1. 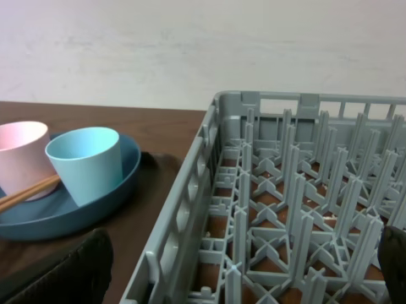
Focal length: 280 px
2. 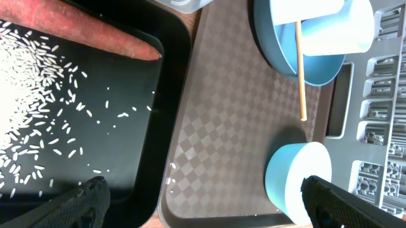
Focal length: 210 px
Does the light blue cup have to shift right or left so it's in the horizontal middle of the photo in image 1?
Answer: right
